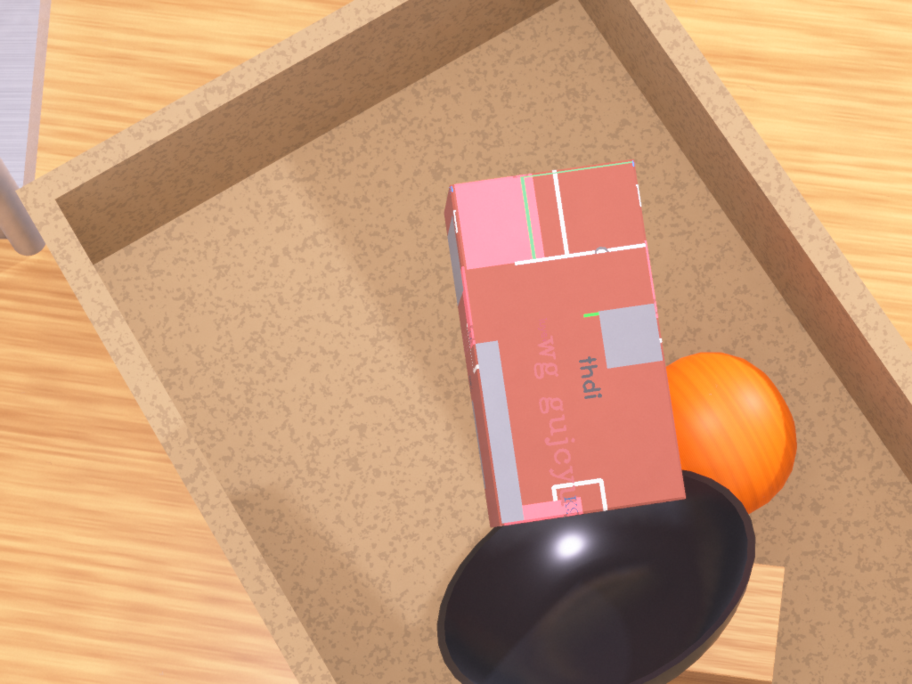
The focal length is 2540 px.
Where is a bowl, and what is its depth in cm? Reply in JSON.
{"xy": [599, 593], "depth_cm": 96.4}
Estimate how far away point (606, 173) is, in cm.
90.1
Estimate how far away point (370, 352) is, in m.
1.048
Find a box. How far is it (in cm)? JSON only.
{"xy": [562, 343], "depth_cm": 89.6}
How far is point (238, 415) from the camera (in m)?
1.044
